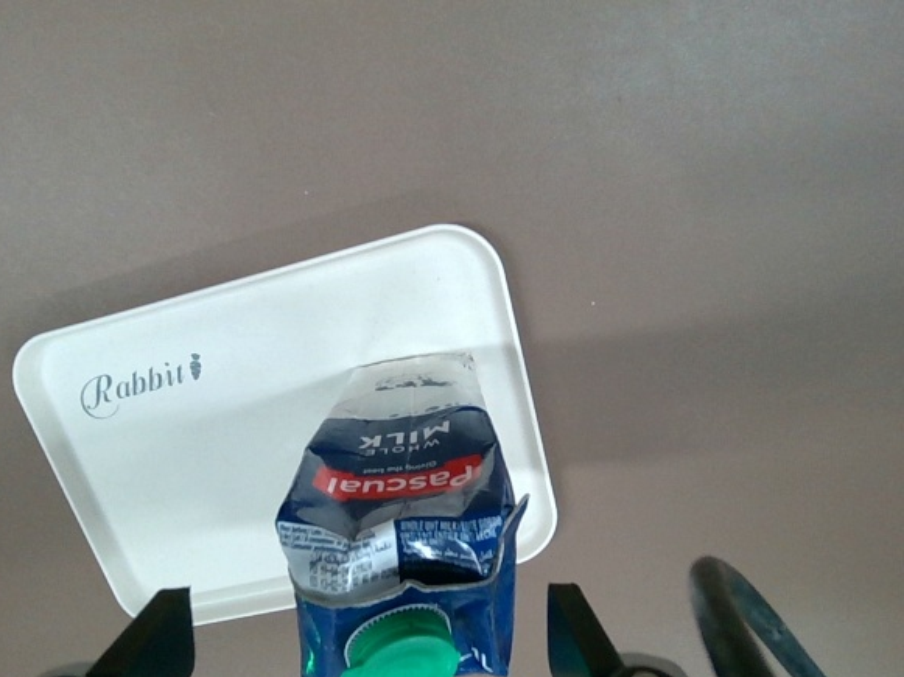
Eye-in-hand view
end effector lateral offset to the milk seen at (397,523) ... 0.7 cm right
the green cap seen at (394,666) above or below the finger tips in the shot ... below
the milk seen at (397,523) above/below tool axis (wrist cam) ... 2.1 cm up
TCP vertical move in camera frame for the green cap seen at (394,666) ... down
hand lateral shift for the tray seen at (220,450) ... 10.7 cm left
